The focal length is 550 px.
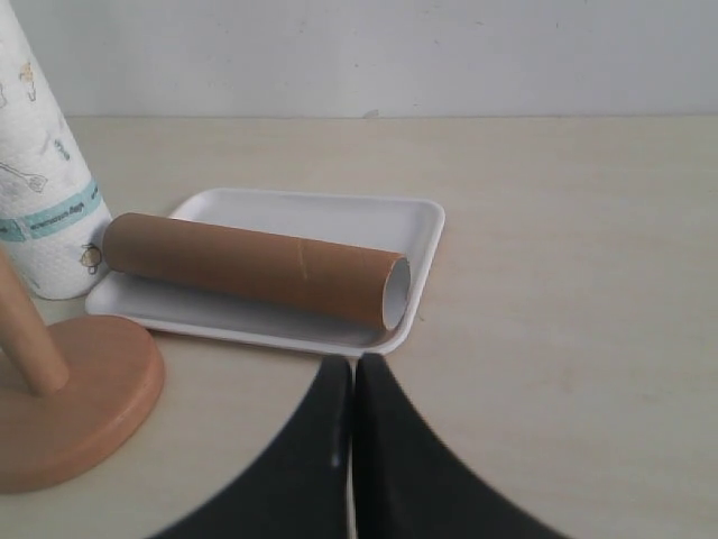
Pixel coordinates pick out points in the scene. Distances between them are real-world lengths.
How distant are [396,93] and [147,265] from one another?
384 mm

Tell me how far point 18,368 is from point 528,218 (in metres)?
0.397

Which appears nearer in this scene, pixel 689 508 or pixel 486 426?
pixel 689 508

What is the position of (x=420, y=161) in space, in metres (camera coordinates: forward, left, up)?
(0.600, -0.068, 0.092)

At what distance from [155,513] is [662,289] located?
35.3 cm

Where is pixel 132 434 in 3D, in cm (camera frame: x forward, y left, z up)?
(34.7, 13.9, -11.7)

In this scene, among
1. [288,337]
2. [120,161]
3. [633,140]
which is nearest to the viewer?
[288,337]

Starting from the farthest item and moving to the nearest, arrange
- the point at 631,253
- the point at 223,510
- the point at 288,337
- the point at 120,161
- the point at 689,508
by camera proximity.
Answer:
1. the point at 120,161
2. the point at 631,253
3. the point at 288,337
4. the point at 689,508
5. the point at 223,510

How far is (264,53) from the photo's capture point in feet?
2.318

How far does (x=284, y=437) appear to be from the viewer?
0.083 meters

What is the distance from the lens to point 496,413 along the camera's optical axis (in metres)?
0.323

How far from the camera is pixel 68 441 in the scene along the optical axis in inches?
12.84

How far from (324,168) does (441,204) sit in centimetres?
15.6

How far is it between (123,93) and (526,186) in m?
0.601

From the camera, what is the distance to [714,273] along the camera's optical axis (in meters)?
0.396

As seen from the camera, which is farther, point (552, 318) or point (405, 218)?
point (405, 218)

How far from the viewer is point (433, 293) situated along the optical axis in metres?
0.417

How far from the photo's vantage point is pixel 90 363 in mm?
374

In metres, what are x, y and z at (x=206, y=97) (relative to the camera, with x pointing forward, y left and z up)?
(0.773, 0.209, 0.207)

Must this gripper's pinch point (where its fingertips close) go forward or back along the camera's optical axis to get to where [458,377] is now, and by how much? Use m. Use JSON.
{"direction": "forward", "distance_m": 0.228}

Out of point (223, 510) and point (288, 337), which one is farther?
point (288, 337)

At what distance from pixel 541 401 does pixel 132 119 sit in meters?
0.729

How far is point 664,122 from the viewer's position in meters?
0.597

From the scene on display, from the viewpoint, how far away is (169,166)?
0.676m

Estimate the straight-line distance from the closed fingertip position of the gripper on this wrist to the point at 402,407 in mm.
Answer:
29

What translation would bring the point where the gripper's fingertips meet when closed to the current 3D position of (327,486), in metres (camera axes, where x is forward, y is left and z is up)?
(-0.050, 0.003, 0.002)

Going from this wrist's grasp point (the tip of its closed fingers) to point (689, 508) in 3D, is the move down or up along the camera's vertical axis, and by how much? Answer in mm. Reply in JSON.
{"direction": "down", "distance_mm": 93}
